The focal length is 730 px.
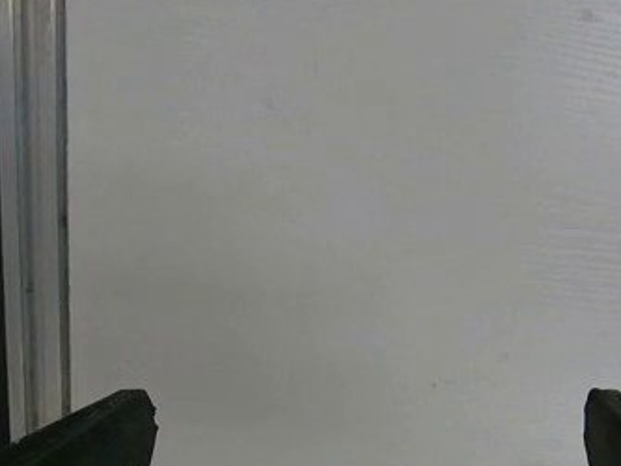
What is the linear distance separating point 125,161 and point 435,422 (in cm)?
20.8

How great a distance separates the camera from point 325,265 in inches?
14.75

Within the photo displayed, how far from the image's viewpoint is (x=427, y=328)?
370mm

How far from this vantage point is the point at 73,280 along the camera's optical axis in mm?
401

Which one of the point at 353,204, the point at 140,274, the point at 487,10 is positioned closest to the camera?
the point at 487,10

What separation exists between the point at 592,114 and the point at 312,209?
142 millimetres

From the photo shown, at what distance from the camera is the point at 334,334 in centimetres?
37.9

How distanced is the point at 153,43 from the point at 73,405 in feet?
0.651

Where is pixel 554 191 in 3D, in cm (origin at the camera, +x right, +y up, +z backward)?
(11.8, 2.1, -34.9)

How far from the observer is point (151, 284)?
39.3cm

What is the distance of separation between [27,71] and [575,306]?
0.998ft

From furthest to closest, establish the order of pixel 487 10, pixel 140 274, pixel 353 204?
pixel 140 274, pixel 353 204, pixel 487 10

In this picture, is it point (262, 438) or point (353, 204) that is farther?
point (262, 438)

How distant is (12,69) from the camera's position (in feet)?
1.340

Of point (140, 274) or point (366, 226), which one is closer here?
point (366, 226)

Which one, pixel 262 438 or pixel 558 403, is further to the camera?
pixel 262 438

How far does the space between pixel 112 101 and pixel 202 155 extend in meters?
0.051

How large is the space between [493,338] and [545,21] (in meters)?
0.154

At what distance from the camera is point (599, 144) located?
13.46 inches

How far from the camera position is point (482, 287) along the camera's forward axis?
36.2 centimetres

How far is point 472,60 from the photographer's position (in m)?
0.348

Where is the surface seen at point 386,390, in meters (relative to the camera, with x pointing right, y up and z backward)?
(0.040, -0.083, -0.378)

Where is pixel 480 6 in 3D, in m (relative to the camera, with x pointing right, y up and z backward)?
(0.079, 0.104, -0.344)
